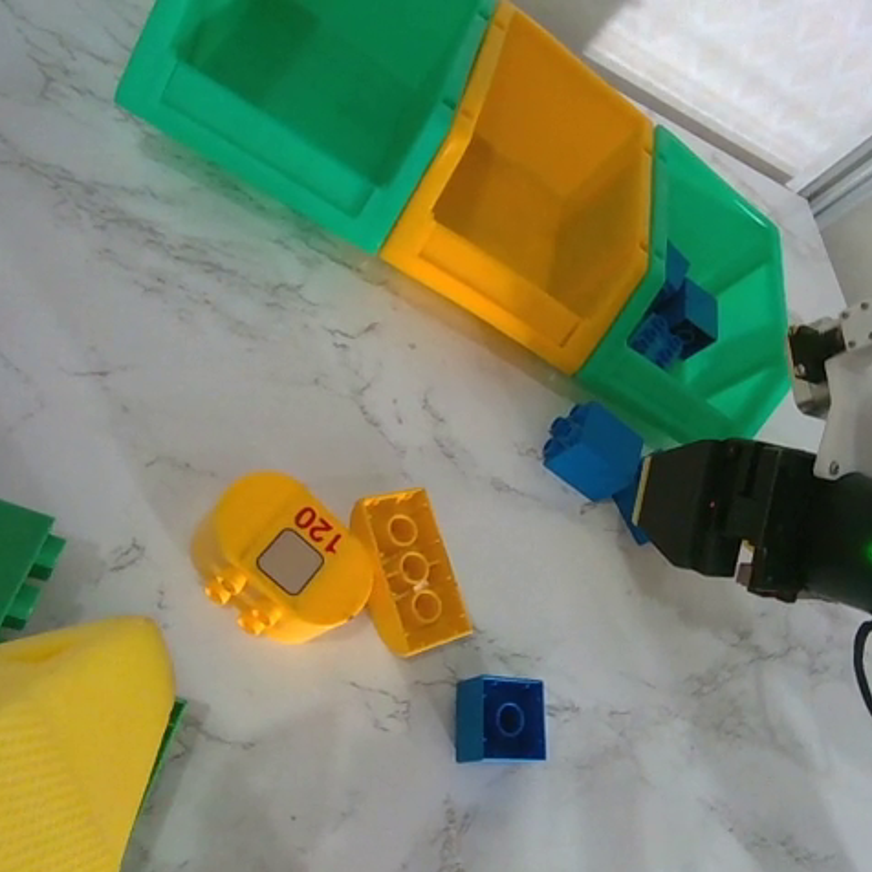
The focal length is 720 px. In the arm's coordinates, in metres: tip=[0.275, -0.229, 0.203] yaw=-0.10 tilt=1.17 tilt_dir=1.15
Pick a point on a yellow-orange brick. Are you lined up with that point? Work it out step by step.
Yellow-orange brick: pixel (411, 574)
Going straight down, the gripper lands at: (165, 772)
Gap right in the image ≈ 0.071 m
Gap up in the image ≈ 0.080 m
Image right, in the arm's axes = (cos(yaw), sin(yaw)) = (cos(-0.10), sin(-0.10)) = (0.995, -0.100)
Image up, in the arm's axes = (-sin(yaw), cos(yaw)) = (0.100, 0.995)
Move = gap right * image right + gap up * image up = 0.071 * (0.995, -0.100) + 0.080 * (0.100, 0.995) = (0.079, 0.073) m
Goal = tip + move = (0.275, -0.229) + (0.079, 0.073) = (0.354, -0.156) m
Distance to move = sqrt(0.079^2 + 0.073^2) = 0.108 m
Lined up (within 0.02 m)? 0.108 >= 0.02, so no
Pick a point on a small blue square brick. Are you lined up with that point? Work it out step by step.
Small blue square brick: pixel (501, 720)
Going straight down, the gripper lands at: (165, 772)
Gap right in the image ≈ 0.118 m
Gap up in the image ≈ 0.028 m
Image right, in the arm's axes = (cos(yaw), sin(yaw)) = (cos(-0.10), sin(-0.10)) = (0.995, -0.100)
Image up, in the arm's axes = (-sin(yaw), cos(yaw)) = (0.100, 0.995)
Move = gap right * image right + gap up * image up = 0.118 * (0.995, -0.100) + 0.028 * (0.100, 0.995) = (0.120, 0.016) m
Goal = tip + move = (0.275, -0.229) + (0.120, 0.016) = (0.395, -0.213) m
Distance to move = sqrt(0.120^2 + 0.016^2) = 0.121 m
Lined up (within 0.02 m)? 0.121 >= 0.02, so no
